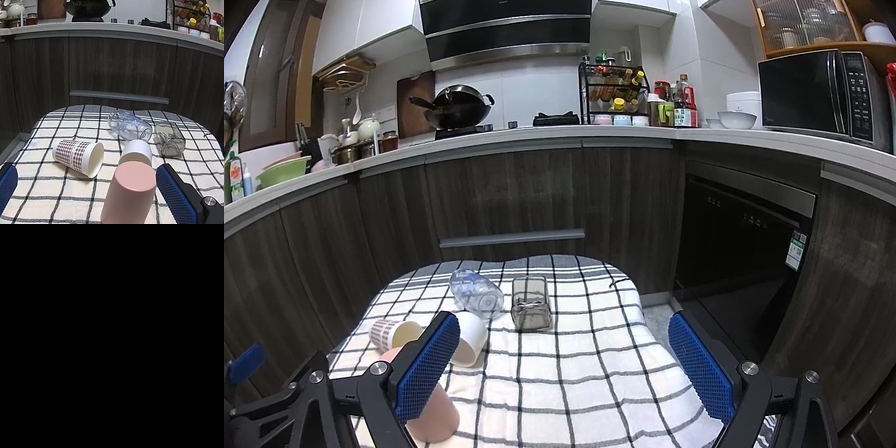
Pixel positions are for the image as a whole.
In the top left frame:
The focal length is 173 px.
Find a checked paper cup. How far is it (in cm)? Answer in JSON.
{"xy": [79, 157], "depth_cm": 31.3}
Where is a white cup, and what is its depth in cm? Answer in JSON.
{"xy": [135, 153], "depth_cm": 30.6}
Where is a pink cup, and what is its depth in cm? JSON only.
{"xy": [128, 203], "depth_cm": 18.4}
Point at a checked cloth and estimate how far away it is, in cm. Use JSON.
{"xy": [46, 207], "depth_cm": 26.1}
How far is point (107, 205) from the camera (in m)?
0.212
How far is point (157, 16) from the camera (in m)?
1.157
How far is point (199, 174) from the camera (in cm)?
32.3
